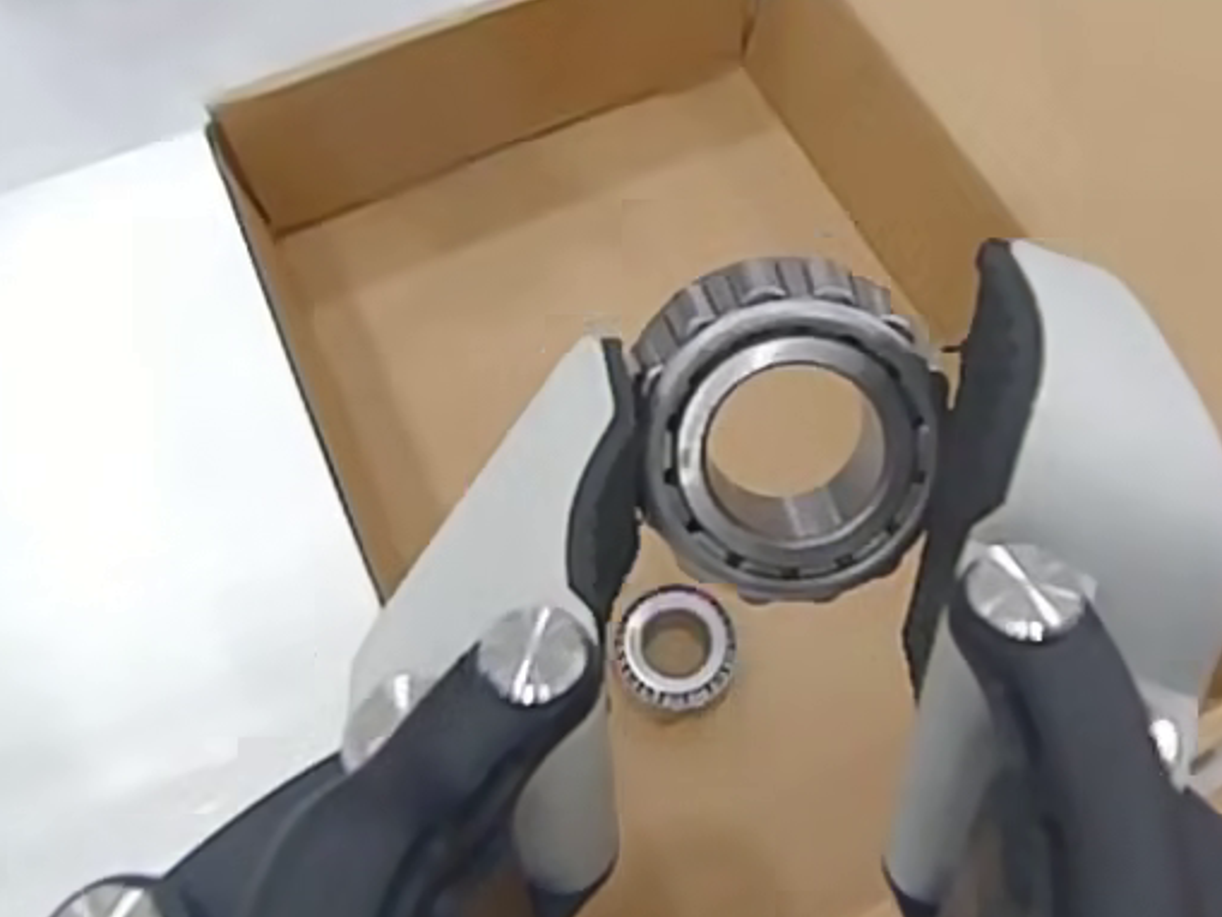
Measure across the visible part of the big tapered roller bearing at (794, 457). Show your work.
True span ≈ 3.9 cm
Endpoints: (781, 256), (804, 604)
Apparent span = sqrt((804 - 781)^2 + (604 - 256)^2) = 349 px
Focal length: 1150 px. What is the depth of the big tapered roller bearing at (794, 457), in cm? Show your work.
Distance = focal length * true span / apparent span = 1150 * 3.9 / 349 = 12.9 cm
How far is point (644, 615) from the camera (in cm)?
33.9
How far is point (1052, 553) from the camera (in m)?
0.09
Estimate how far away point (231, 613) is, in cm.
36.1
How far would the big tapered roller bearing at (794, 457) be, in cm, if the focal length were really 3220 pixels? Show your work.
Distance = focal length * true span / apparent span = 3220 * 3.9 / 349 = 36.0 cm
